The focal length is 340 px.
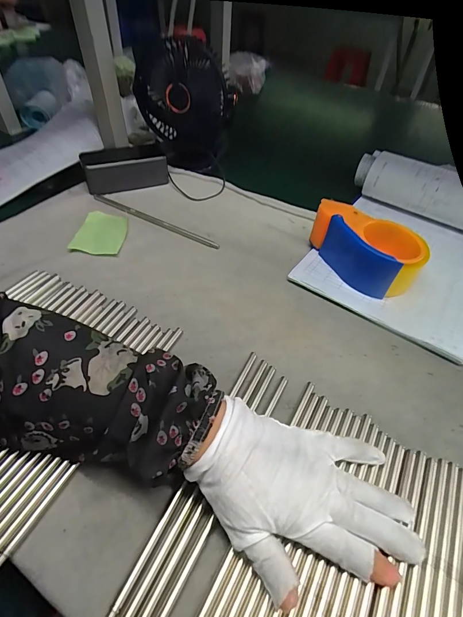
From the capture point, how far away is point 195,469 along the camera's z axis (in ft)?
0.732

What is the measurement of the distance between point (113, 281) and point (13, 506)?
9.78 inches

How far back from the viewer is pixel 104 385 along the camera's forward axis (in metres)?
0.220

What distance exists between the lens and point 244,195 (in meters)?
0.587

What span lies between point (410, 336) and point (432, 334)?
0.94 inches

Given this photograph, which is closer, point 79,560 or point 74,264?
point 79,560

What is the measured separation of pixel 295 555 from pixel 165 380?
0.494 ft

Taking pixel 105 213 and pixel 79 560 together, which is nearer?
pixel 79 560

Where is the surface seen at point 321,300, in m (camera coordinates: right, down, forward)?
(0.111, -0.010, 0.414)

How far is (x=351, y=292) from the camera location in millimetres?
416

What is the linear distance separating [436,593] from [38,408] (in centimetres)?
28.9

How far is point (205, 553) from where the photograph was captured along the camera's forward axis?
234 millimetres

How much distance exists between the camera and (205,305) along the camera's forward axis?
397mm

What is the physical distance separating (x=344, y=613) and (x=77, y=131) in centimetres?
70.6

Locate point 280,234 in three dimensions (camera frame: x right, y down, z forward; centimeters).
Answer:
(7.3, -11.1, 50.4)

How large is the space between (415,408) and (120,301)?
12.87 inches

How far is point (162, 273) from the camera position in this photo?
1.411 feet

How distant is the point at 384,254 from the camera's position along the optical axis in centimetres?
38.3

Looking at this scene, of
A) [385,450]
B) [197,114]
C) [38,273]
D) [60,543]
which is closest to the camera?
[60,543]

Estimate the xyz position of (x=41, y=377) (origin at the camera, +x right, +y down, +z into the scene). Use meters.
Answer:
(-0.120, 0.044, 0.213)

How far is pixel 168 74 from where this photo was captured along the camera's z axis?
541 mm

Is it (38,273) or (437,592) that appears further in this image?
(38,273)

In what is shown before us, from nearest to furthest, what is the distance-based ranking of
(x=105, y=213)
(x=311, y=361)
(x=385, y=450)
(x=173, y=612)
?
(x=173, y=612) < (x=385, y=450) < (x=311, y=361) < (x=105, y=213)
